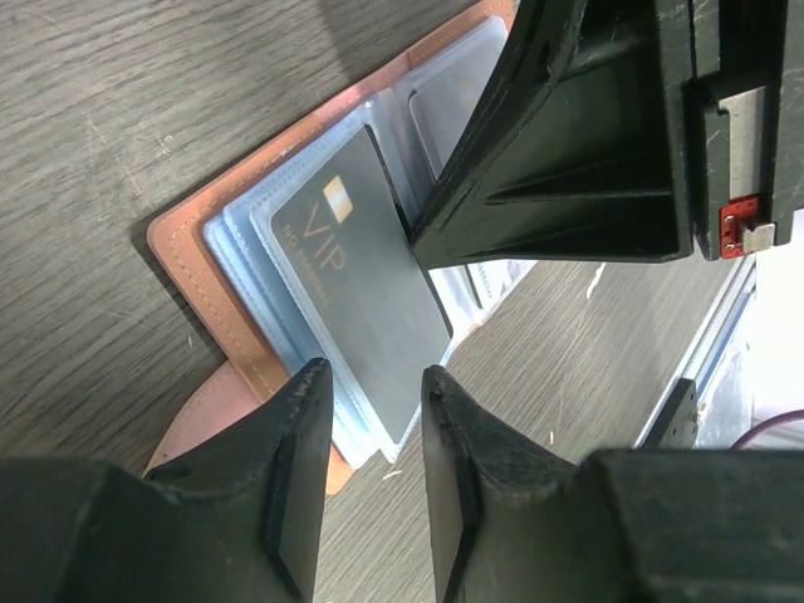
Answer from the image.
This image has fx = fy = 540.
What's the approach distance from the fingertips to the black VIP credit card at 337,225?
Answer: About 30 mm along the axis.
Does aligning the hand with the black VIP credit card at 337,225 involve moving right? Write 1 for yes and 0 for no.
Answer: 0
